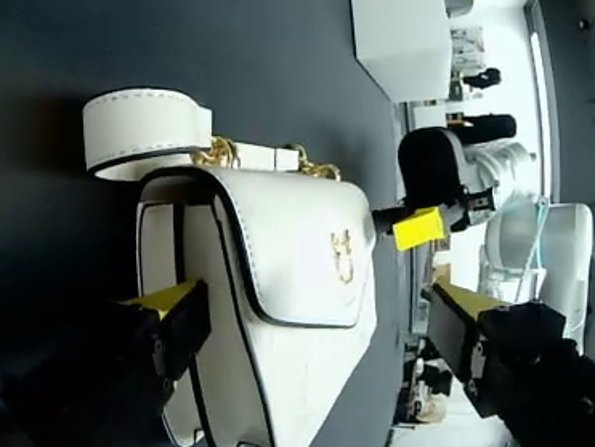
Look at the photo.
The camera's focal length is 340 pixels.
depth from camera for the surface at <416, 207>
[inches] Number only. 14.2
Q: distance between the surface at <294, 167> and the surface at <392, 242>, in inches? Number only. 21.3
Let me know the depth of the surface at <40, 281>. [inches] Number only. 3.7
What's the depth to the surface at <294, 167>, in inches? Number only. 10.6
